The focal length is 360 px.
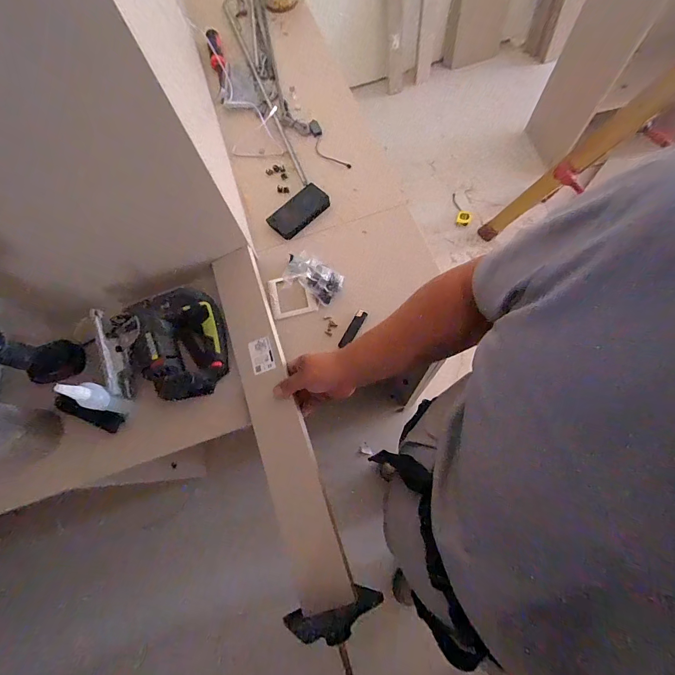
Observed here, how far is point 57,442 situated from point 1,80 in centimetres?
57.9

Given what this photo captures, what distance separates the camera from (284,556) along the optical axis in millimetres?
603

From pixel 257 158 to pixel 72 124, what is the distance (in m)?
0.37

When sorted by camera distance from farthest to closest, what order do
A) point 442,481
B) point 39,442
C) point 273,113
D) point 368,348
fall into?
point 273,113 → point 39,442 → point 368,348 → point 442,481

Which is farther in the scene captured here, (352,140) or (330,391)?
(352,140)

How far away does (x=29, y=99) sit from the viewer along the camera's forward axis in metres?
0.55

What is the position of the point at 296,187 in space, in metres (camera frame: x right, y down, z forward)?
(-0.093, -0.336, 0.794)

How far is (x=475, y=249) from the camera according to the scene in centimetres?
186.0

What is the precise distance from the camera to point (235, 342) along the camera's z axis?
655 mm

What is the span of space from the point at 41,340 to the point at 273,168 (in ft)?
2.17

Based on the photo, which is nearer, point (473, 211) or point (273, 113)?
point (273, 113)

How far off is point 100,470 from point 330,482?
0.45 meters

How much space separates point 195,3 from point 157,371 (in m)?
1.16

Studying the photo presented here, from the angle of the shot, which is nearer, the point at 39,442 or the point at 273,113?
the point at 39,442

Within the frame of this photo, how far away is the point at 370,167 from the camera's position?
6.798 ft

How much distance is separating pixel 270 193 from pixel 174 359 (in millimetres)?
427

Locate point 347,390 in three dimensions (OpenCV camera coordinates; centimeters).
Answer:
(1.5, 8.6, 57.7)

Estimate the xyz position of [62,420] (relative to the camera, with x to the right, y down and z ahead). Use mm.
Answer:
(-517, 156, 668)

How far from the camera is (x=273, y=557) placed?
1.958ft

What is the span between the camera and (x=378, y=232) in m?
0.76

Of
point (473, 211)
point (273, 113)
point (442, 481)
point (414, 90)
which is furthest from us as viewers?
point (414, 90)

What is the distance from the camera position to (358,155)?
7.384 feet

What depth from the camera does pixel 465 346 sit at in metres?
0.51
